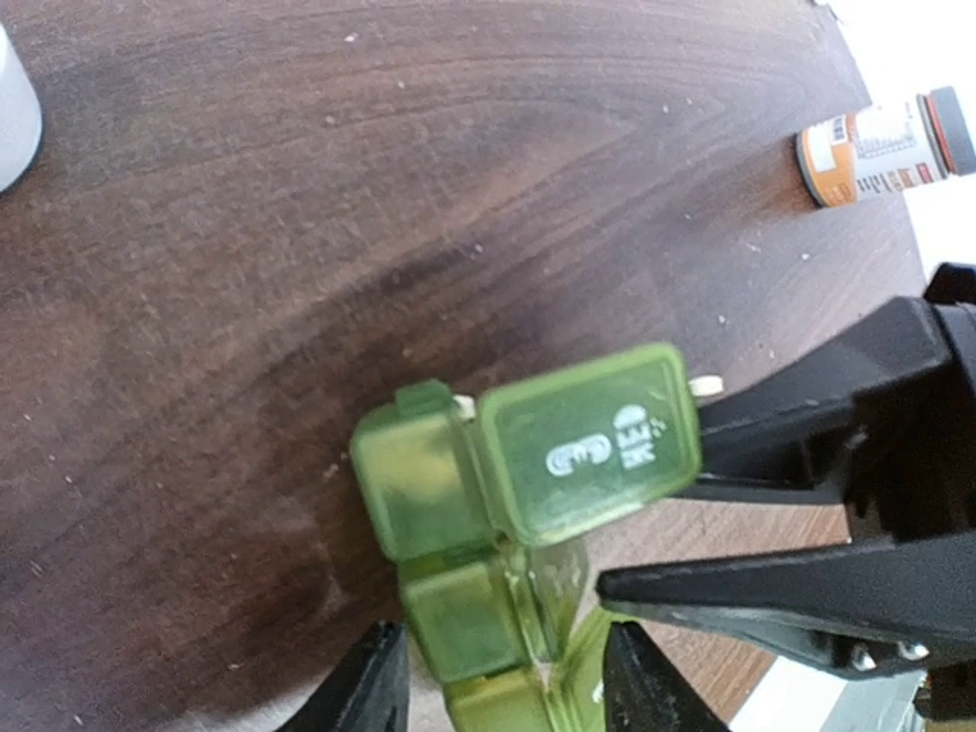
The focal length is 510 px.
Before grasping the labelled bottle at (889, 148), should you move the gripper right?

yes

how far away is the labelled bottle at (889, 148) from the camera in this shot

roughly 8.0 in

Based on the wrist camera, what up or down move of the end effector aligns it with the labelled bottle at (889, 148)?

up 4.6 in

